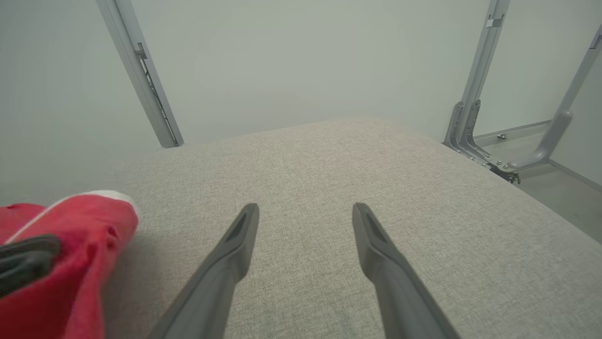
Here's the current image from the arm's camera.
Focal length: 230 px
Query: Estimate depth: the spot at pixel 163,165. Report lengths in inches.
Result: 12.6 in
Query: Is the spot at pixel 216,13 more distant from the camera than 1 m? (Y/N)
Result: N
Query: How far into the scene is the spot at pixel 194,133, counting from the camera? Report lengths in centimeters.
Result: 68.4 cm
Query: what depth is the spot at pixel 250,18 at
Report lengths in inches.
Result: 22.1 in
